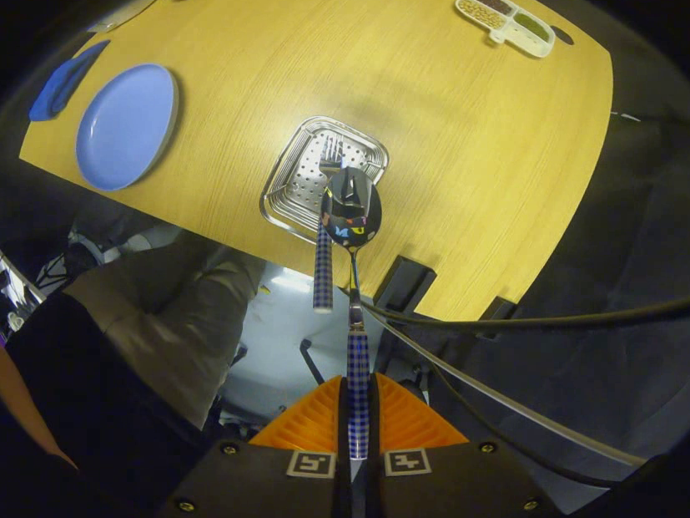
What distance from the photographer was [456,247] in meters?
0.33

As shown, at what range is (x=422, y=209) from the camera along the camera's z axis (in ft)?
1.01

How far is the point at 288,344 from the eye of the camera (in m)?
1.33

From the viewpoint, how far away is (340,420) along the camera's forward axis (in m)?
0.09

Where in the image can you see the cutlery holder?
(315, 178)

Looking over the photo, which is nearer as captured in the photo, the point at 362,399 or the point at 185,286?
the point at 362,399

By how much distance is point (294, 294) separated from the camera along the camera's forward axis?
4.004 feet

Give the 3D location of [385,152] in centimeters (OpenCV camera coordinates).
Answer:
(3.1, -9.6, 19.8)

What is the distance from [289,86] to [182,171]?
0.17 m

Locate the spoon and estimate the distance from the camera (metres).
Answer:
(354, 211), 0.168 metres

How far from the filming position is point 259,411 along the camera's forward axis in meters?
1.60

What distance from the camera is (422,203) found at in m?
0.30

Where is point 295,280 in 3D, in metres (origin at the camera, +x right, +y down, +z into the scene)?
(-0.218, 0.106, 1.193)

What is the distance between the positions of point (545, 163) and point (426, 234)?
206mm

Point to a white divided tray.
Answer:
(506, 21)

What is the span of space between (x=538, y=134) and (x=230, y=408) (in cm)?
225.7

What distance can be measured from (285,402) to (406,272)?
5.467 ft

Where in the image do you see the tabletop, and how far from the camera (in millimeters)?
[454, 128], 261 millimeters

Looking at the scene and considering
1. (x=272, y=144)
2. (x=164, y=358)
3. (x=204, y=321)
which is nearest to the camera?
(x=272, y=144)

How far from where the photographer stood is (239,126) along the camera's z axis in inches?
10.32

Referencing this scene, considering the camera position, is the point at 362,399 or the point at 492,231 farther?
the point at 492,231
